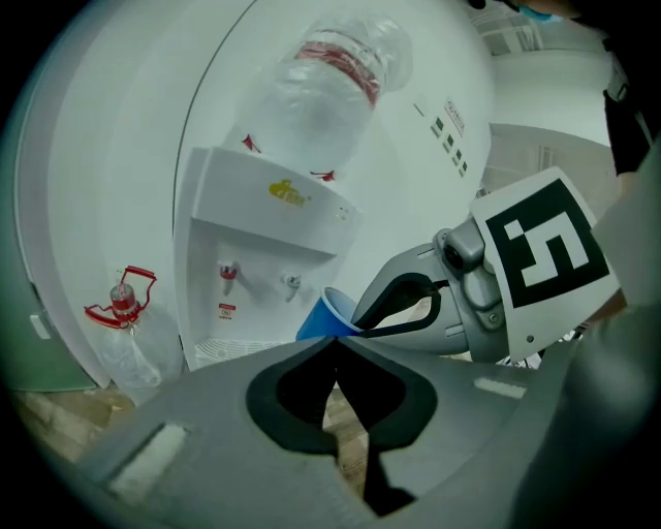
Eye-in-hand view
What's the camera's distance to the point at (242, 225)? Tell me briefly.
I'd say 8 inches.
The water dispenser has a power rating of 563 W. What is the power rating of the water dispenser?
563 W
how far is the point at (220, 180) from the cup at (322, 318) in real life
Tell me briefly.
8 inches or so.
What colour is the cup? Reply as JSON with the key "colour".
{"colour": "blue"}
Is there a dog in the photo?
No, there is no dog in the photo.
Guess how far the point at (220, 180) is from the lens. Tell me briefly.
Close to 6 inches.
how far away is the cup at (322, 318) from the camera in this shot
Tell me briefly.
The camera is 6 inches from the cup at (322, 318).
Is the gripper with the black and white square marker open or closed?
Closed on the cup
